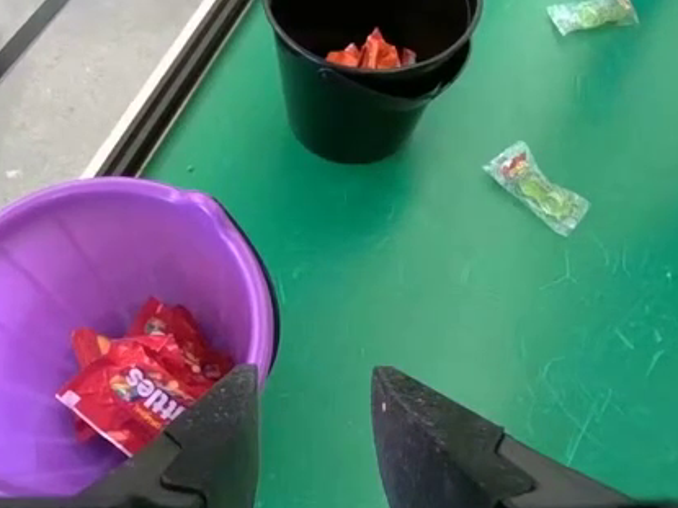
left or right for the packet at (553,201)
Answer: Right.
How far is the purple cup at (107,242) displaced sideways from the gripper fingers?
Answer: Left: 11 cm.
What's the distance from my viewpoint to the packet at (553,201)?
Answer: 41 cm.
how far forward along the approach axis is the purple cup relative to the finger tips
Answer: 20 cm.
